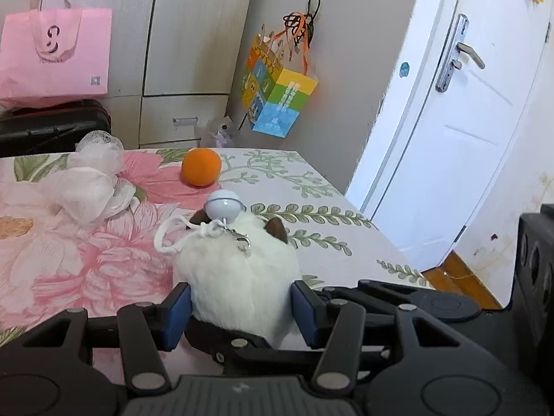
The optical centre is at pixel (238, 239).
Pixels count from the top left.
Q1. Report x, y, z in meters for the orange ball, relative to the camera, with axes x right, y down, z forward.
A1. -0.039, -0.050, 0.324

